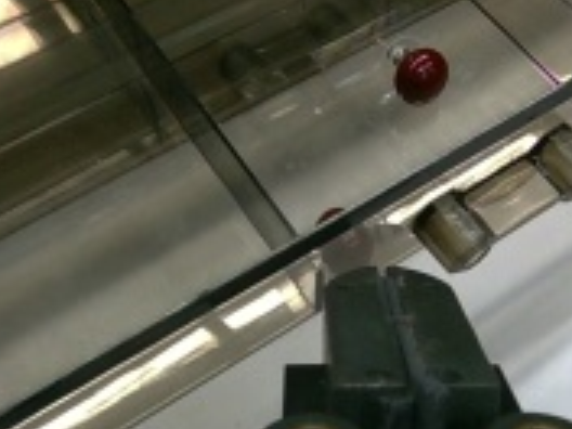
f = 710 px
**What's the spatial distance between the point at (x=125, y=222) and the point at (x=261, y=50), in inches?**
That's roughly 2.1 in.

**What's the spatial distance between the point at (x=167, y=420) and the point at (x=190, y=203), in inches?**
That's roughly 2.2 in.

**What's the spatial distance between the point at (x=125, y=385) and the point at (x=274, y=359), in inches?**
That's roughly 2.6 in.

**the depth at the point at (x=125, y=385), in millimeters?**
89 mm.

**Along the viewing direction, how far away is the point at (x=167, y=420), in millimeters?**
147 mm from the camera.

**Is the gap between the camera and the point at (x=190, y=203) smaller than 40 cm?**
Yes.

